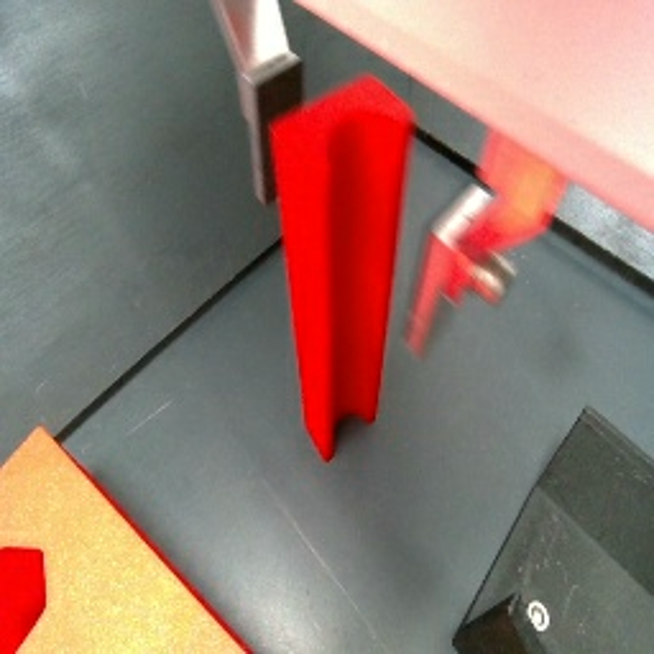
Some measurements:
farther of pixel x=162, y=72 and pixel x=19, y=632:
pixel x=162, y=72
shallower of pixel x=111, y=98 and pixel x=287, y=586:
pixel x=287, y=586
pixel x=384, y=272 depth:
6.3 inches
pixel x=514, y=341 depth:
10.2 inches
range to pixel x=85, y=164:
9.2 inches
